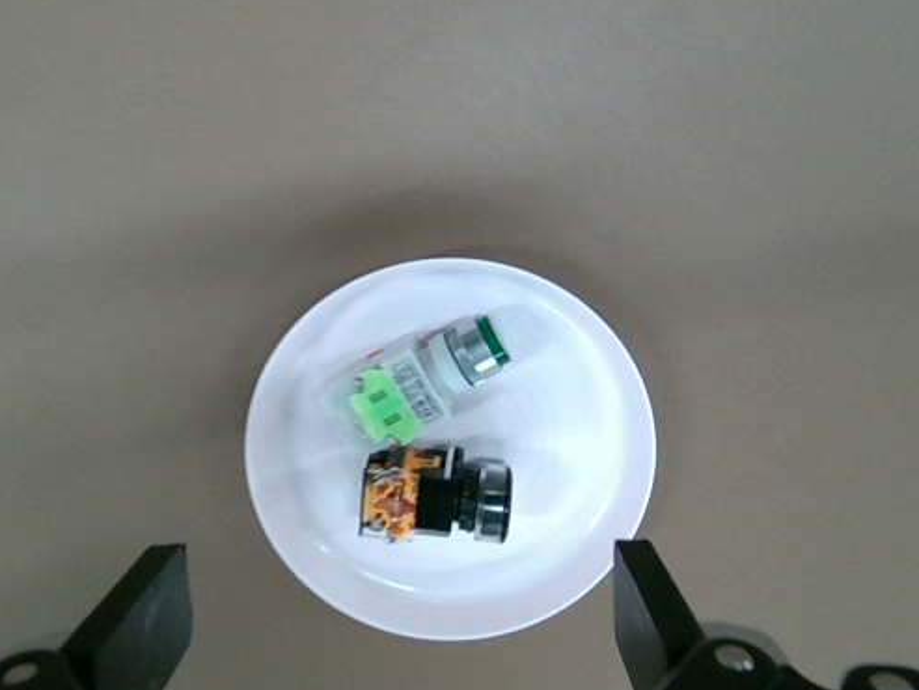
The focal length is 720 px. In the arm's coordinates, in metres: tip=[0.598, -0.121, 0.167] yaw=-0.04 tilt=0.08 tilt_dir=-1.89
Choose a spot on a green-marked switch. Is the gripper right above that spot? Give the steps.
Green-marked switch: pixel (429, 373)
Where the gripper would land: (425, 369)
Error right in the image ≈ 0.001 m
Error up in the image ≈ -0.003 m
Image right, in the arm's axes = (cos(yaw), sin(yaw)) = (cos(-0.04), sin(-0.04)) = (0.999, -0.040)
Image up, in the arm's axes = (-sin(yaw), cos(yaw)) = (0.040, 0.999)
Move = error right × image right + error up × image up = 0.001 × (0.999, -0.040) + (-0.003) × (0.040, 0.999) = (0.001, -0.003) m
Target = tip + move = (0.598, -0.121) + (0.001, -0.003) = (0.599, -0.124) m
Length of the move = √(0.001² + (-0.003)²) = 0.003 m
Lined up (within 0.02 m)? 0.003 < 0.02, so yes
